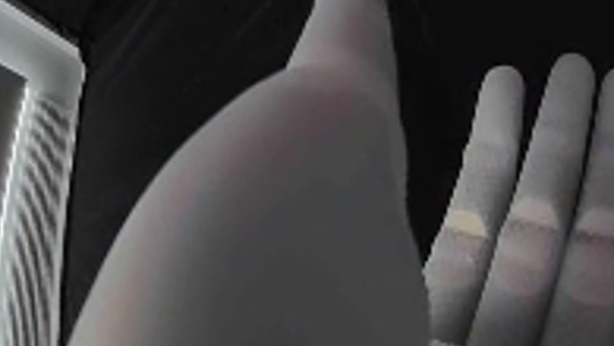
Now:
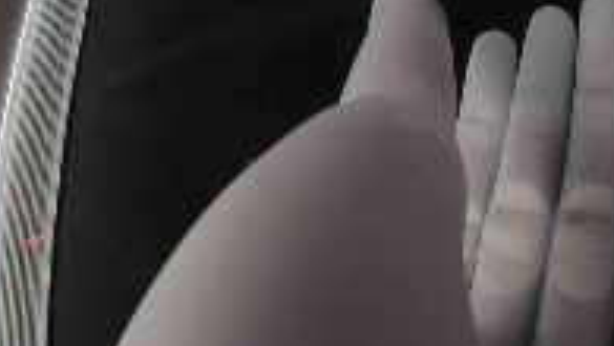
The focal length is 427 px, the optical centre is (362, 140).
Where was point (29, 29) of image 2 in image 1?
[17, 166]
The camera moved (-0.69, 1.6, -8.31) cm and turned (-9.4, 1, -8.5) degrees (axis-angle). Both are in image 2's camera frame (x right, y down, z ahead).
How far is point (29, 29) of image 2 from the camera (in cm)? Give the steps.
Same point in image 1: (17, 166)
Lens distortion: too large to triangulate
Estimated depth ≈ 124.7 cm
